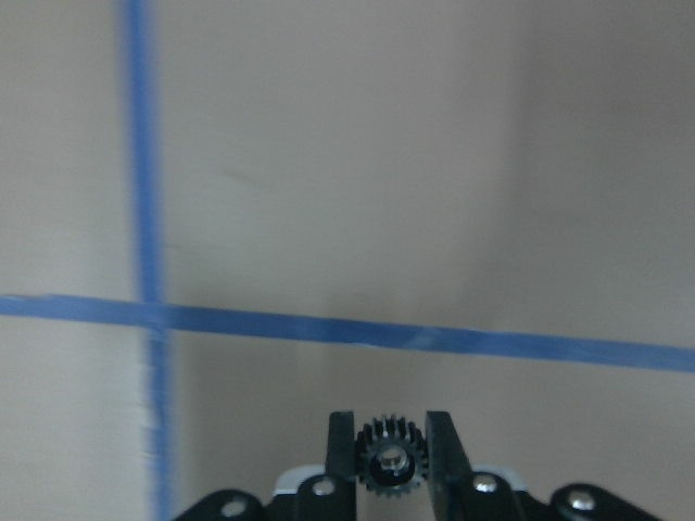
From where the picture was taken, the spot at pixel (538, 375) is about 22 cm away.
From where the picture was taken, the spot at pixel (216, 68) is about 19 cm away.
From where the picture was taken, the spot at pixel (397, 492) is about 15 cm away.
From where the picture was taken, the spot at pixel (564, 337) is about 21 cm away.
From where the picture was taken, the spot at pixel (430, 172) is about 20 cm away.
From where the picture was taken, the spot at pixel (166, 317) is about 21 cm away.
The depth of the spot at pixel (33, 179) is 20 cm.
Measured in 3D, the distance from the spot at pixel (538, 375) to the spot at pixel (564, 337) is 2 cm.
